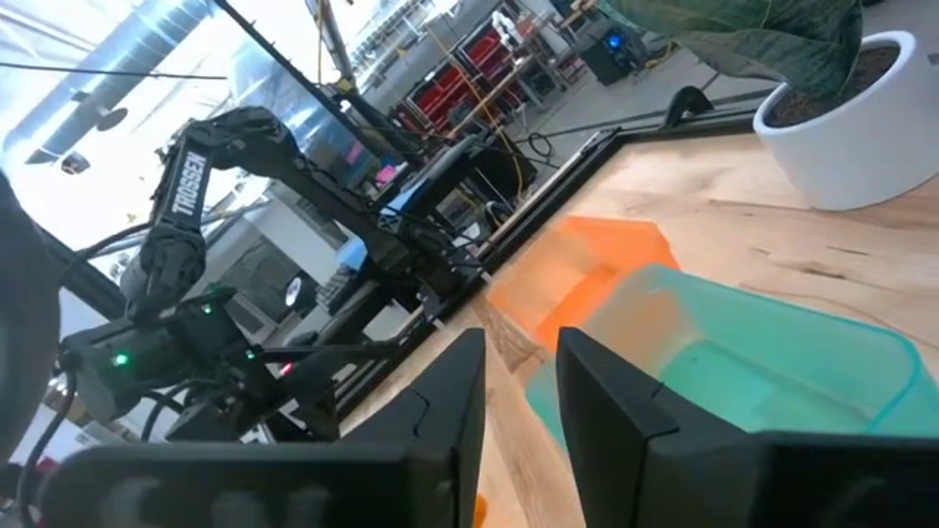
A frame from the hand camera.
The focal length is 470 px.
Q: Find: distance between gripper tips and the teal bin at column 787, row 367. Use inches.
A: 9.1 in
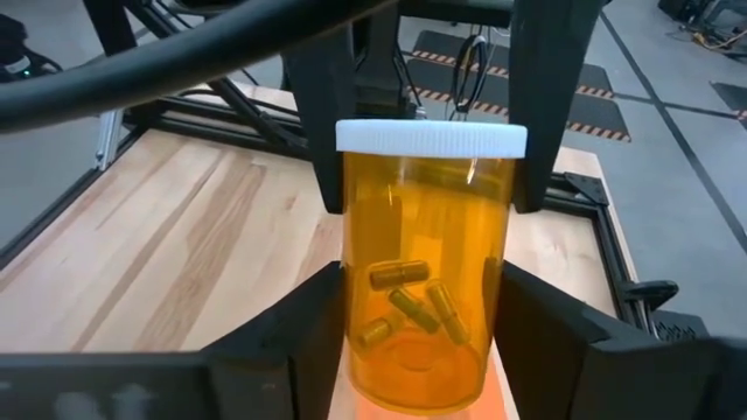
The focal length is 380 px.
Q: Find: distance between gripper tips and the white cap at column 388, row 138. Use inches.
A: 1.8 in
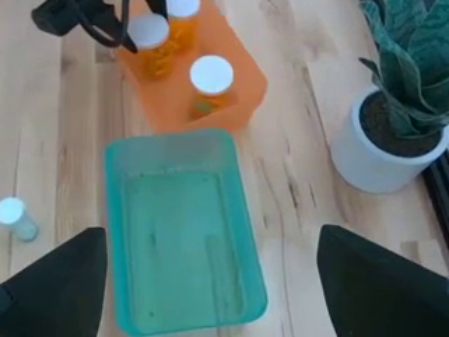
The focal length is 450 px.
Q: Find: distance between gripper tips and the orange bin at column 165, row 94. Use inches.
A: 17.6 in
